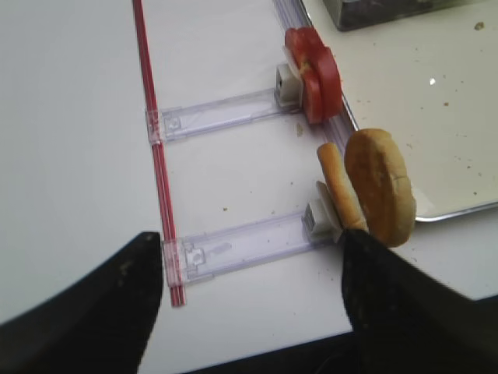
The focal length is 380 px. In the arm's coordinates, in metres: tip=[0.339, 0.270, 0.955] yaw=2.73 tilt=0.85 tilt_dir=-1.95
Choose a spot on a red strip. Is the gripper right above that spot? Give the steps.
Red strip: at (177, 292)
Where the gripper would land: (259, 321)
Gap right in the image ≈ -0.066 m
Gap up in the image ≈ 0.022 m
Image right, in the arm's axes = (cos(yaw), sin(yaw)) = (cos(2.73), sin(2.73)) = (-0.916, 0.400)
Image up, in the arm's axes = (-sin(yaw), cos(yaw)) = (-0.400, -0.916)
Move = gap right · image right + gap up · image up = -0.066 · (-0.916, 0.400) + 0.022 · (-0.400, -0.916) = (0.052, -0.047) m
New position = tip + move = (0.339, 0.270) + (0.052, -0.047) = (0.391, 0.223) m
Length of the move = √(0.052² + (-0.047)²) = 0.070 m
Lined up (within 0.02 m)? 0.070 ≥ 0.02, so no
